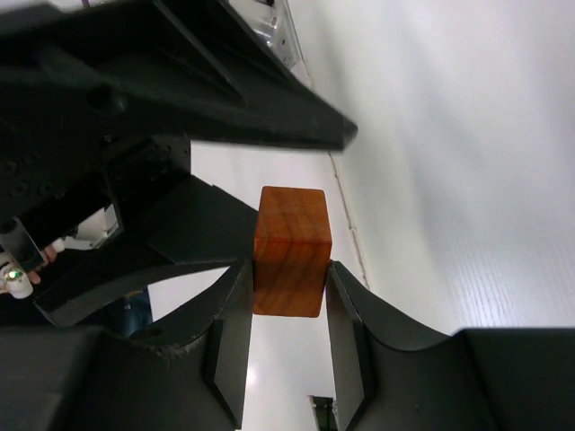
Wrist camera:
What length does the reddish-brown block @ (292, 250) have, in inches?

2.2 in

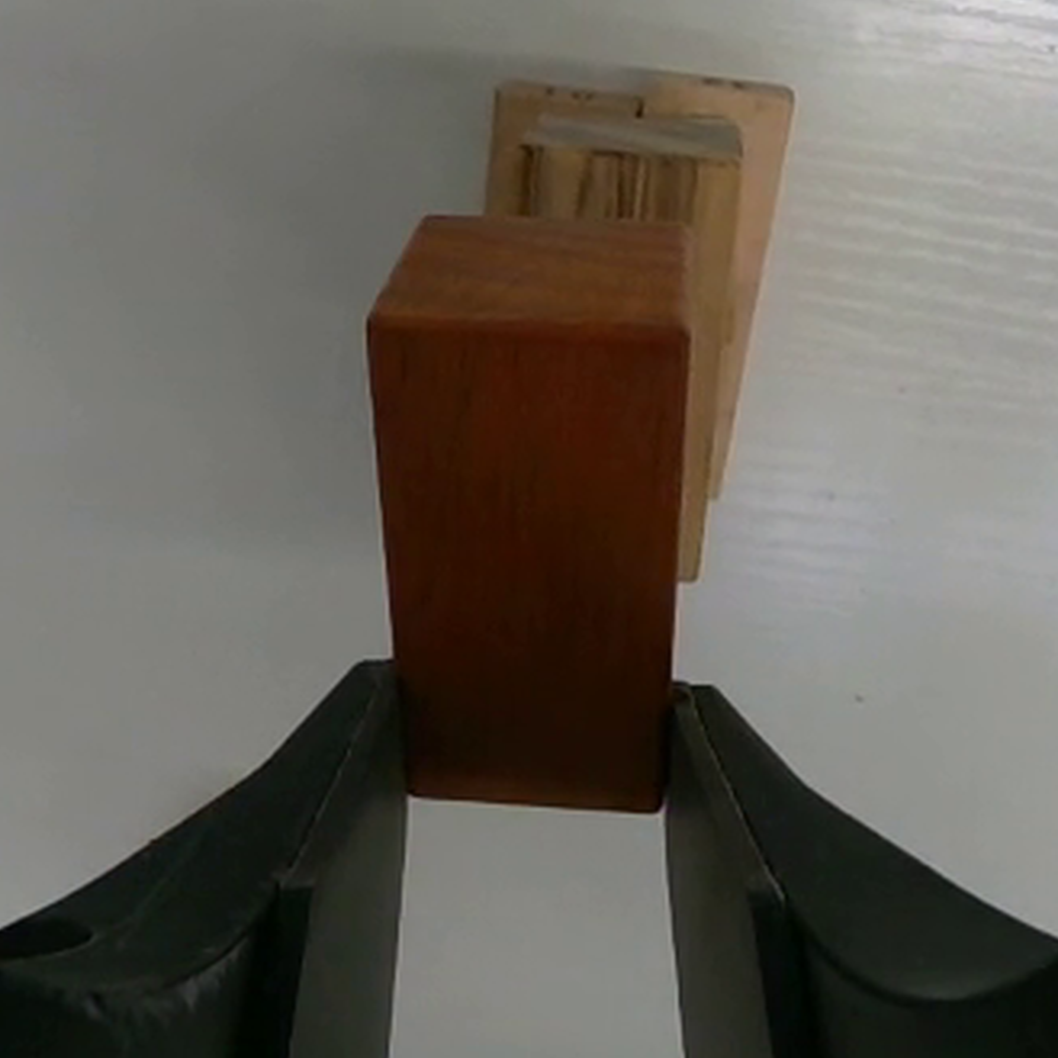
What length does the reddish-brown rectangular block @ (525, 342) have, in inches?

2.5 in

